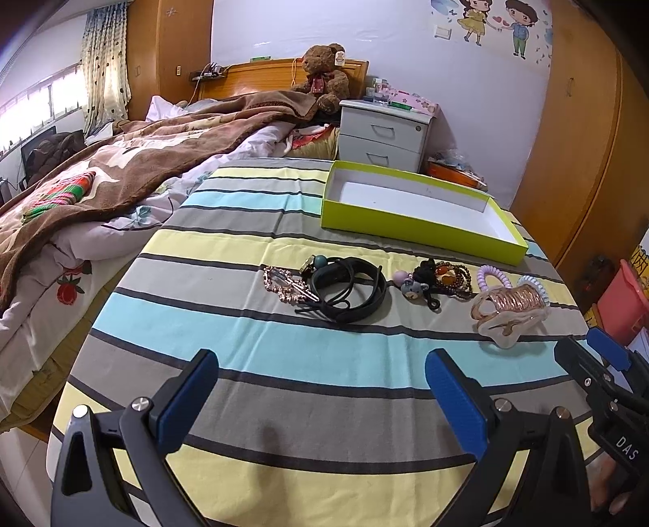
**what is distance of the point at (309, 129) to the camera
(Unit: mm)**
Approximately 1038 mm.

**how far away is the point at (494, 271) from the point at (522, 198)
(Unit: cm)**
I'd say 124.4 cm.

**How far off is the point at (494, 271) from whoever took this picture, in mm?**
The depth is 247 mm.

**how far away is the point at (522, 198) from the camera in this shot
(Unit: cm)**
Looks like 103.0 cm.

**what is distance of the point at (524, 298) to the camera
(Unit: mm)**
About 165 mm from the camera.

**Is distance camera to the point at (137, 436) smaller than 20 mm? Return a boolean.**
False

